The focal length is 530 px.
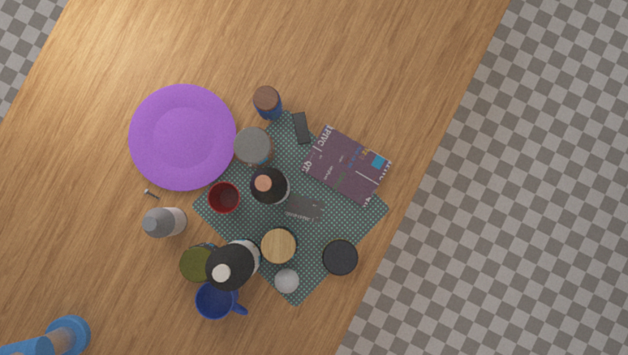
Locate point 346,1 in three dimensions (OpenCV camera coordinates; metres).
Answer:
(0.080, -0.431, 1.292)

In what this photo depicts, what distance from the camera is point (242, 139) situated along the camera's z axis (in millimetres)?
1170

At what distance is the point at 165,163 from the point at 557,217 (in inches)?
55.14

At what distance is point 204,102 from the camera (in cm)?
126.6

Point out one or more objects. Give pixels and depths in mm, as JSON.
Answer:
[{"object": "card", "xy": [304, 207], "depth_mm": 1263}, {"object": "jar", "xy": [195, 262], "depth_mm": 1149}, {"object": "bottle", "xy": [164, 222], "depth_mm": 1106}]

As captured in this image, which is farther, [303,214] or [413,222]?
[413,222]

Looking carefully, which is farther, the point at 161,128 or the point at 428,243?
the point at 428,243

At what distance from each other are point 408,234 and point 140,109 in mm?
1053

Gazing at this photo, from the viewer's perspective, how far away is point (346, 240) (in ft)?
4.04

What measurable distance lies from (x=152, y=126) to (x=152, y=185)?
14.2 centimetres

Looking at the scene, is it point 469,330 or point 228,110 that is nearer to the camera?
point 228,110

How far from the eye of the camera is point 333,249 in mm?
1224

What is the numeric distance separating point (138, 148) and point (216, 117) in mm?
198

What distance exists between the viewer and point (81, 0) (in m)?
1.29

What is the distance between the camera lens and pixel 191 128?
127.0 centimetres

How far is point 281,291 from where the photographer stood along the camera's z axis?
1212 millimetres

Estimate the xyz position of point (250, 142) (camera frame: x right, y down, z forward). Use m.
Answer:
(-0.141, -0.078, 1.170)

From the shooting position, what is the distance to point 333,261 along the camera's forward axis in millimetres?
1222
